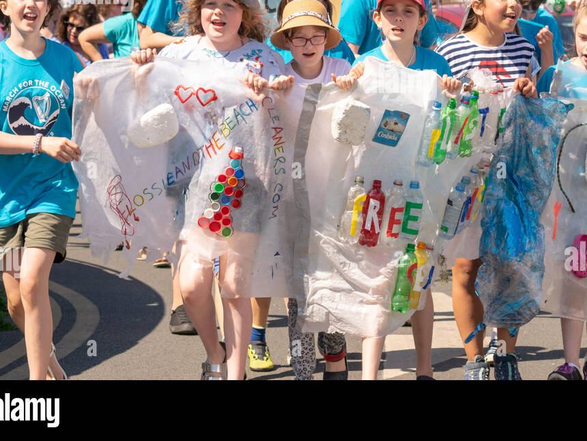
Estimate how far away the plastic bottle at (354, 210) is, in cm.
496.5
